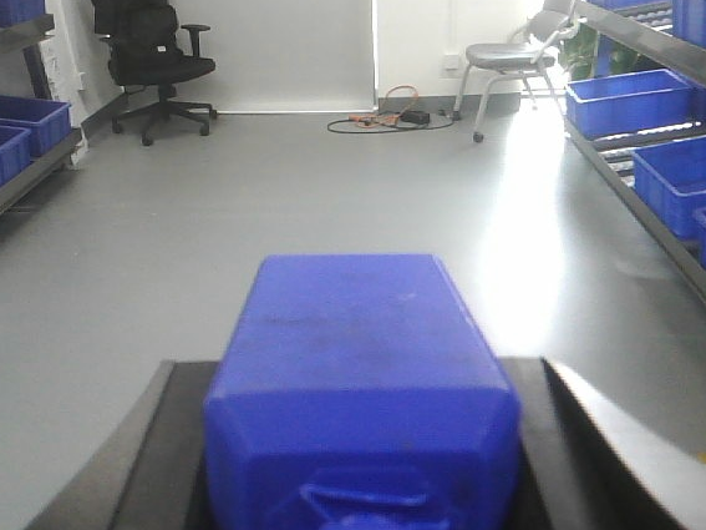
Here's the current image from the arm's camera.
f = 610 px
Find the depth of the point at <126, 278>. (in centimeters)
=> 221.3 centimeters.
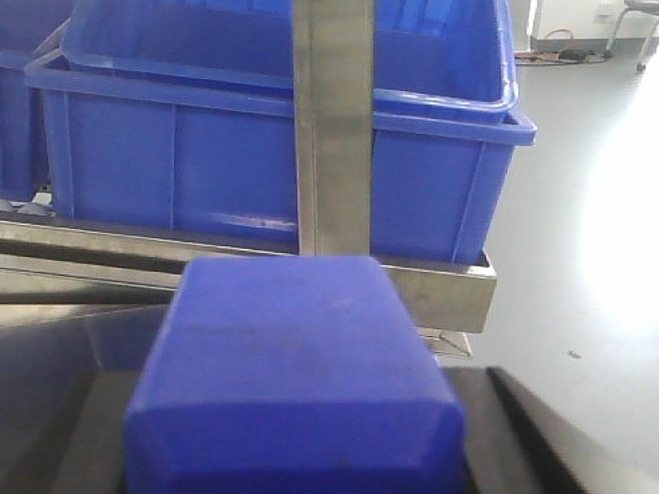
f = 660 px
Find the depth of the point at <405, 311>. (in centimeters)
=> 12.3 centimeters.
